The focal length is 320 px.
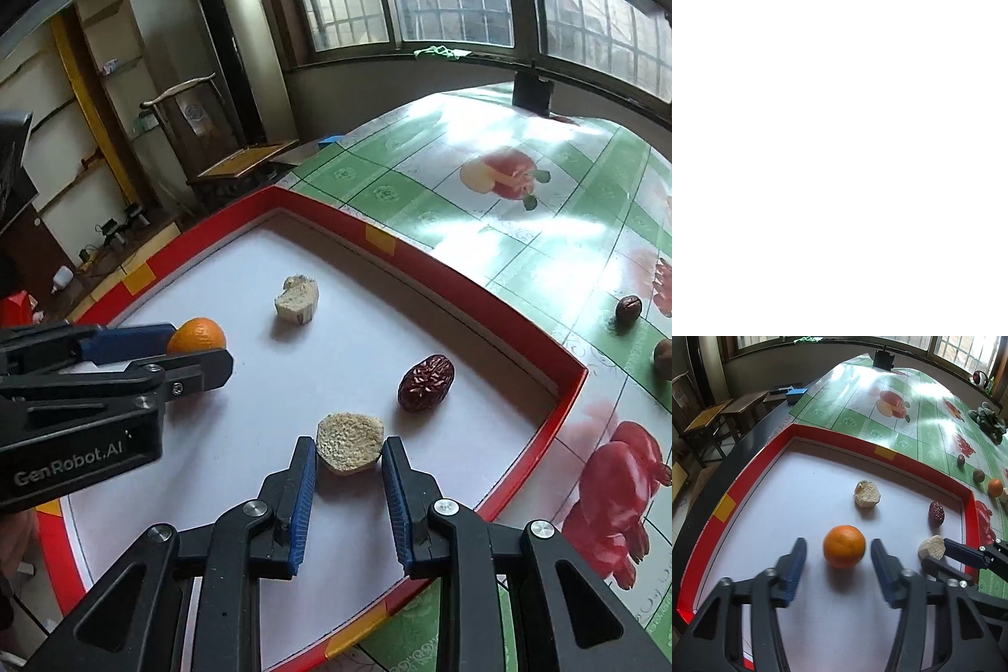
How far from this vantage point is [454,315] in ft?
0.547

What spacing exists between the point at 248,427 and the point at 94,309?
0.176m

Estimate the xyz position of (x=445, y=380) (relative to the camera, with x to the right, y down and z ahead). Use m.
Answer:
(0.047, 0.018, 0.131)

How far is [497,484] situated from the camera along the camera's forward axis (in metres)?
0.111

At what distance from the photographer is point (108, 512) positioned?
0.403 ft

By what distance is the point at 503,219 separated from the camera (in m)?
0.227

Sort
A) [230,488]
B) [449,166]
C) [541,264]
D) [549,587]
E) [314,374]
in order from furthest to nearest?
1. [449,166]
2. [541,264]
3. [314,374]
4. [230,488]
5. [549,587]

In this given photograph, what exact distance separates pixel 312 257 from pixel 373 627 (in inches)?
8.29

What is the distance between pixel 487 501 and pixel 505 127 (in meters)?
0.371

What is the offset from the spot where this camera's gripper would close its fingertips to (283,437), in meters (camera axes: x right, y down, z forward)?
(-0.029, -0.004, 0.014)

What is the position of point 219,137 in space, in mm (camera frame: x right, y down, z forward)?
(-620, -1071, 1379)

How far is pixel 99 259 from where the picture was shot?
1.411m

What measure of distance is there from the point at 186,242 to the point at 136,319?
2.89 inches

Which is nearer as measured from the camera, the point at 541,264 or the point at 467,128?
the point at 541,264

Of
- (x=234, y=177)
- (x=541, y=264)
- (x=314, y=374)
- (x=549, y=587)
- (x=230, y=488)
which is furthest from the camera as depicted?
(x=234, y=177)

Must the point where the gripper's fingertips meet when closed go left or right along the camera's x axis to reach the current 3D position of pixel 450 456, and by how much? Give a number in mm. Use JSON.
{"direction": "right", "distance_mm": 45}

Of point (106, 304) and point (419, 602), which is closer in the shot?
point (419, 602)

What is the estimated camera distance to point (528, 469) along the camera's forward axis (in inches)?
3.49

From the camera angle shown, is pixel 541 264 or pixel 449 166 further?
pixel 449 166

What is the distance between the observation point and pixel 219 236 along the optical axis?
247 mm

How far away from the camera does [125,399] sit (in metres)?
0.077

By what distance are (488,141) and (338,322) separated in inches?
10.53

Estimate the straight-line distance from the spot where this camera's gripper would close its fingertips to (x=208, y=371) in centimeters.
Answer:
7.1

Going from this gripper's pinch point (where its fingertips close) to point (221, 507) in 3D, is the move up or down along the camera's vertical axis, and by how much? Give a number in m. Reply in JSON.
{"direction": "down", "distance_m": 0.026}

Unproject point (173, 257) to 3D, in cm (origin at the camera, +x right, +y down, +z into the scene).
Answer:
(-13.1, -6.7, 22.9)

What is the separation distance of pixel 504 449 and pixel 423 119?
348mm

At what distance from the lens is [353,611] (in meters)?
0.088
